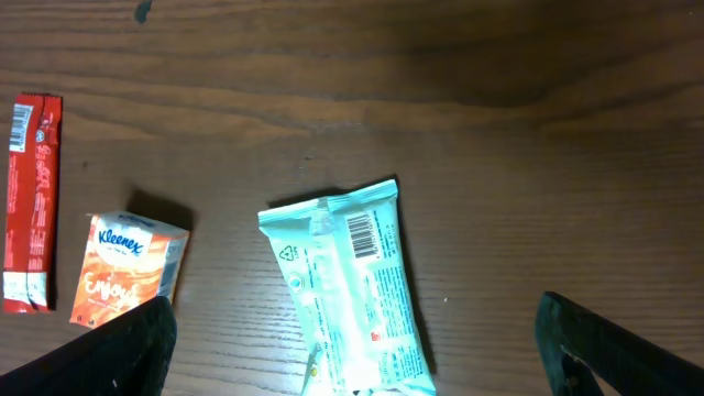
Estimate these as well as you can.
1. Which horizontal direction in the camera image points from the packet at [135, 246] toward the barcode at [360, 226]: left or right?
right
2. Suppose the barcode got nudged directly toward the packet at [135, 246]. Would it move to the right or left in the image?
left
